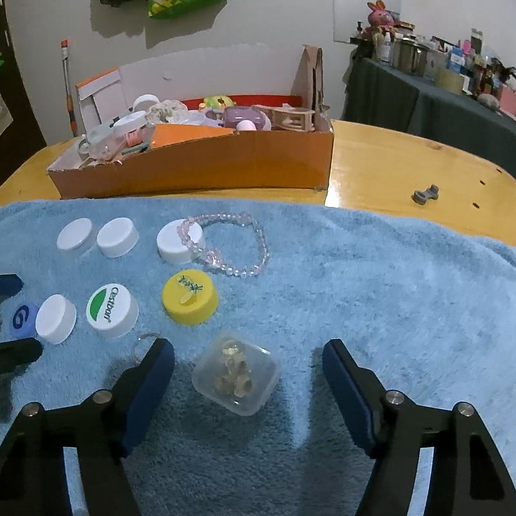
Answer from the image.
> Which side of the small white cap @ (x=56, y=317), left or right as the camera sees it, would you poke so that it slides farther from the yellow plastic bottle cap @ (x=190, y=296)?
right
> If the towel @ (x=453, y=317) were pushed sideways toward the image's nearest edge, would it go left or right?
right
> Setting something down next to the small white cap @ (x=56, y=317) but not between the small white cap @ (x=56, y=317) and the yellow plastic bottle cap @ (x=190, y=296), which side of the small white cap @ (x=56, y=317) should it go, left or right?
left
